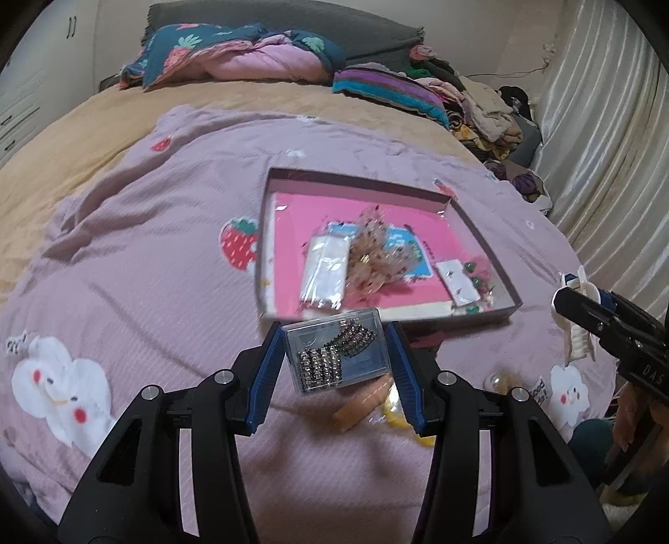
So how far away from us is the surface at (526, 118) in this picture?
About 138.3 centimetres.
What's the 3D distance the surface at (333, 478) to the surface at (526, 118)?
Just about 240.6 centimetres.
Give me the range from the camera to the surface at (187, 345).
I'd estimate 17.9 centimetres.
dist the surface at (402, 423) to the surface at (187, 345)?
About 18.4 centimetres, straight-line.
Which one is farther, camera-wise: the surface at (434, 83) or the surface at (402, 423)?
The surface at (434, 83) is deeper.
